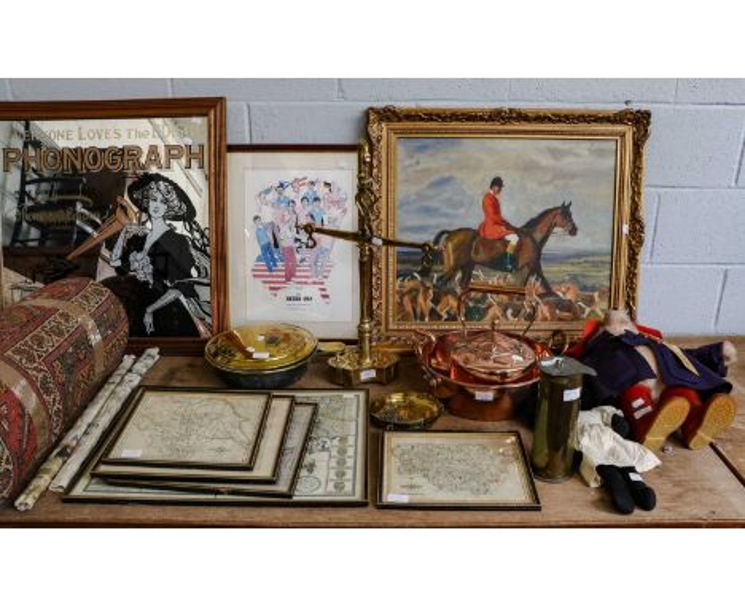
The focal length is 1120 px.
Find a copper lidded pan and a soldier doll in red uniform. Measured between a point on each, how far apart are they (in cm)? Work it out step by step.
Copper lidded pan: pixel (481, 365), depth ≈ 255.1 cm
Soldier doll in red uniform: pixel (658, 381), depth ≈ 249.3 cm
Offset across the image ≈ 39.0 cm
Depth offset = 255.1 − 249.3 = 5.8 cm
Distance = √(offset across the image² + depth offset²) = √(39.0² + 5.8²) = 39.4 cm
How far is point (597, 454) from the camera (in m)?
2.374
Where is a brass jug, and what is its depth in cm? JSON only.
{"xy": [557, 417], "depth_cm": 234.9}
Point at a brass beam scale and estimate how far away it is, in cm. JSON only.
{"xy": [365, 242], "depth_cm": 270.2}
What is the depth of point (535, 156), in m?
2.795
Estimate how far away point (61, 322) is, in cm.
249.7
